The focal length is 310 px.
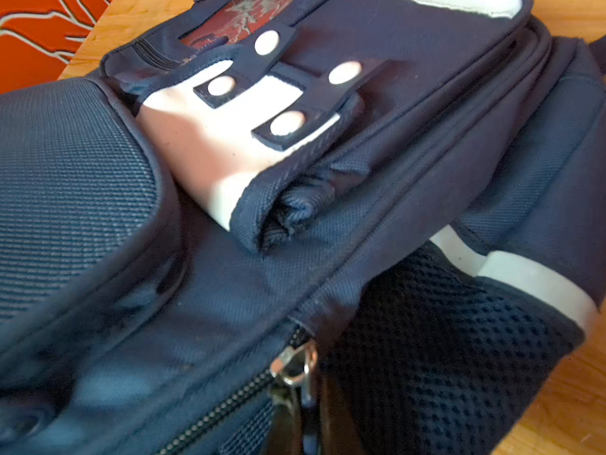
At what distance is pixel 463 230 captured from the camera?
5.42 inches

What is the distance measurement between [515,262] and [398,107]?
2.90 inches

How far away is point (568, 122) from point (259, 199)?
13.8cm

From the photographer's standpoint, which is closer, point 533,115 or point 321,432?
point 321,432

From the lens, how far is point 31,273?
9.0 cm

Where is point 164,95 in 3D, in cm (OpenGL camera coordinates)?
(-7.7, 6.9, -17.3)

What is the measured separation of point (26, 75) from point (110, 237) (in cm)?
70.5

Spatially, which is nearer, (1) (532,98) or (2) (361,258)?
(2) (361,258)

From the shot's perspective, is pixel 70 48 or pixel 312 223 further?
pixel 70 48

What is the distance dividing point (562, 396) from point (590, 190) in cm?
9.1

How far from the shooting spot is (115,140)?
0.447 feet

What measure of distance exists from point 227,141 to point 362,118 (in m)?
0.059

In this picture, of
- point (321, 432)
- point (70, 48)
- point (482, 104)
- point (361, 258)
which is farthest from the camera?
point (70, 48)

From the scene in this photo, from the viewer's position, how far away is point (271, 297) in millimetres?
95

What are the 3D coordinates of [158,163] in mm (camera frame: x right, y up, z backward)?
(-56, 23, -121)

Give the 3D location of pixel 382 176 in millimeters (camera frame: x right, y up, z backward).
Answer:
(30, 18, -116)

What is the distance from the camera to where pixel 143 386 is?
0.277 ft

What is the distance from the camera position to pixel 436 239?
142 millimetres

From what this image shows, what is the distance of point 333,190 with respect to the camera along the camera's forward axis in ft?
0.355

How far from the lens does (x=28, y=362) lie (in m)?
0.080

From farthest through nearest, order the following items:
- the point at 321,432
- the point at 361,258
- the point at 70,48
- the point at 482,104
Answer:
1. the point at 70,48
2. the point at 482,104
3. the point at 361,258
4. the point at 321,432

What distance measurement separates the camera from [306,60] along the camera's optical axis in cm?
16.9

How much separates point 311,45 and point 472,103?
9.9 centimetres
